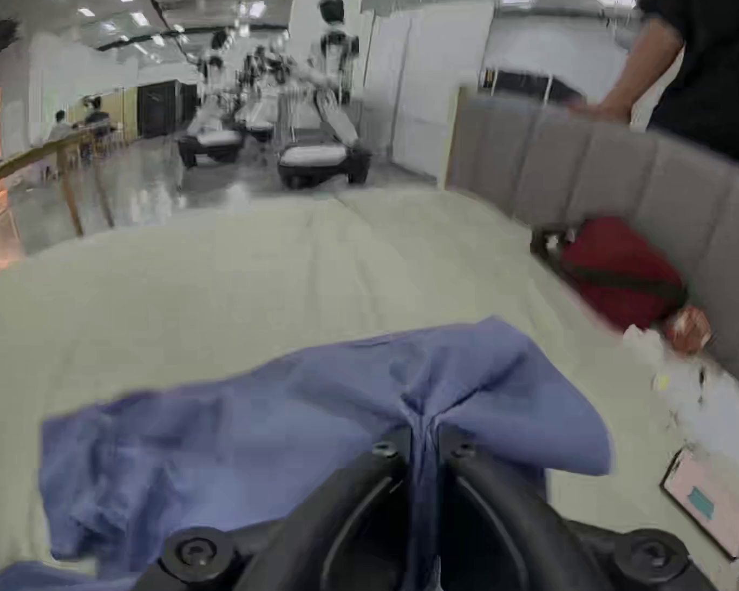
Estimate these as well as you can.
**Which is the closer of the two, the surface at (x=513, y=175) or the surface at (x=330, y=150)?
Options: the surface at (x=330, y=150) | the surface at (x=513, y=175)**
the surface at (x=513, y=175)

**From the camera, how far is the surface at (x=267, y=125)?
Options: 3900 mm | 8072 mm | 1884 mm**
3900 mm

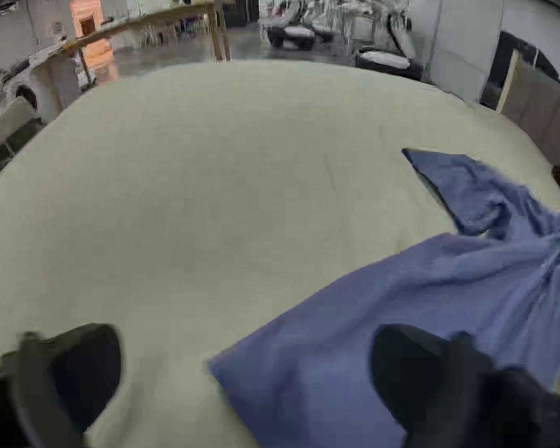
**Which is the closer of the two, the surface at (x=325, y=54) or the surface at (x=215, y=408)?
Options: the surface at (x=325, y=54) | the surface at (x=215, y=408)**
the surface at (x=215, y=408)

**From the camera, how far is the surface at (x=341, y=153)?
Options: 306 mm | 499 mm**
306 mm

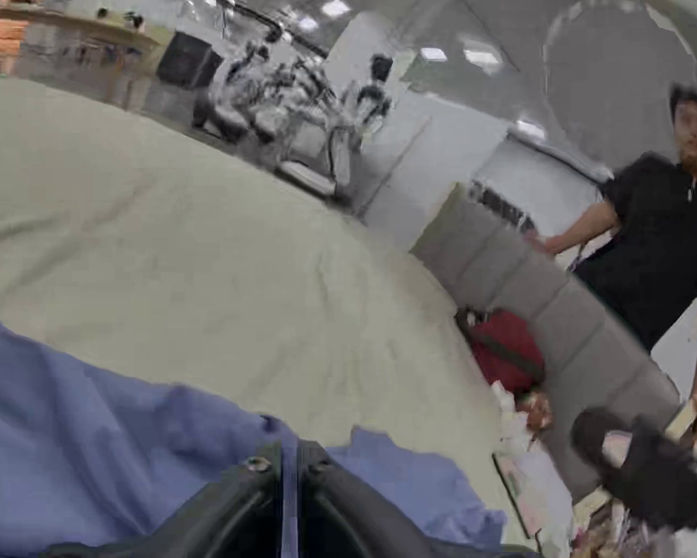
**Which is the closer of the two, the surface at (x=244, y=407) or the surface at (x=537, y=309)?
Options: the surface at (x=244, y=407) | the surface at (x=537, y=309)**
the surface at (x=244, y=407)

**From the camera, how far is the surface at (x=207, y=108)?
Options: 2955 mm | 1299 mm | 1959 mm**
2955 mm

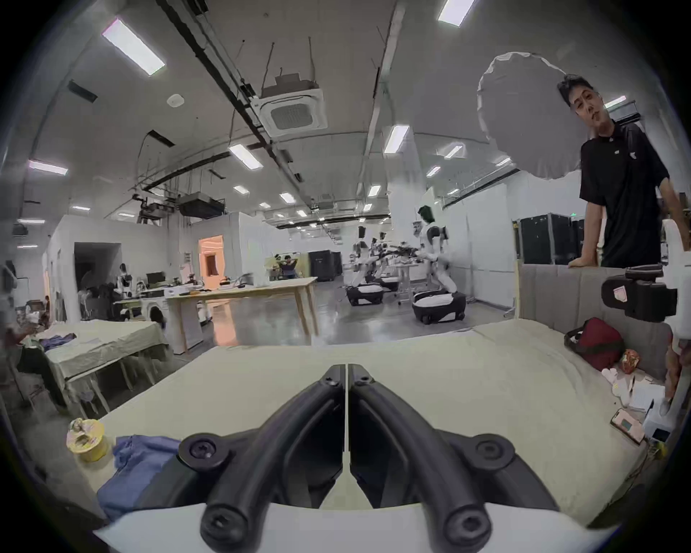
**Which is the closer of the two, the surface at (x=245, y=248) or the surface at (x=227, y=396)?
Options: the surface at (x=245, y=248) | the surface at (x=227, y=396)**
the surface at (x=227, y=396)

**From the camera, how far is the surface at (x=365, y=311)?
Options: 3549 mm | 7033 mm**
3549 mm

